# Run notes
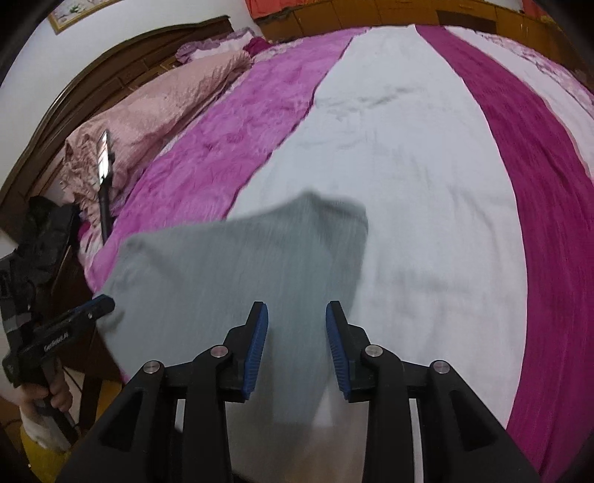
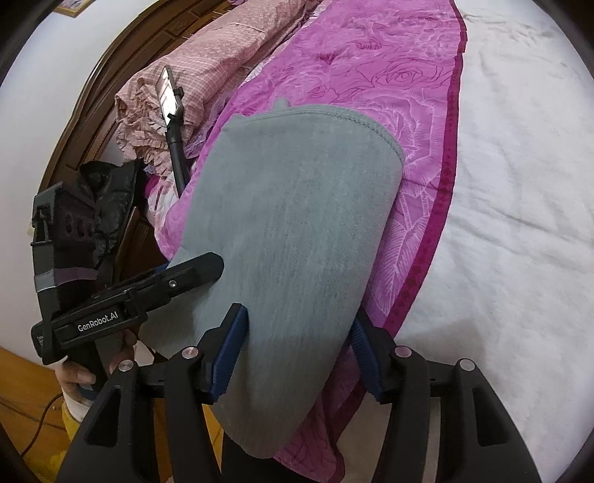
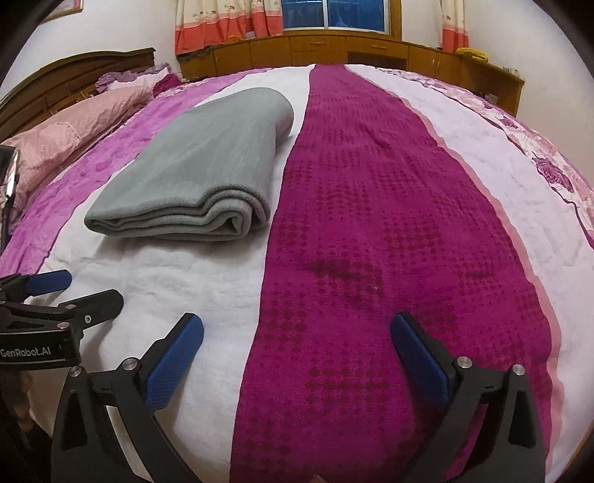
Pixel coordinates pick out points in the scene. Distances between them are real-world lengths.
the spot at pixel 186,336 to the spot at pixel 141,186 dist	11.9 cm
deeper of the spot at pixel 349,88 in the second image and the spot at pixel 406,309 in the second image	the spot at pixel 349,88 in the second image
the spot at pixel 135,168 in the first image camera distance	46.9 cm
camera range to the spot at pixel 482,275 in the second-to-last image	7.6 cm
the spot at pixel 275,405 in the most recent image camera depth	7.5 cm
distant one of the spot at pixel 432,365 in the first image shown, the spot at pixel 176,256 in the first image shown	the spot at pixel 176,256 in the first image shown
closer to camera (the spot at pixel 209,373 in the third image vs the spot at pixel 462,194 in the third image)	the spot at pixel 209,373 in the third image
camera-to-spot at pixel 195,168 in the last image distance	13.0 cm
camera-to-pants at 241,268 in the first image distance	18.5 cm
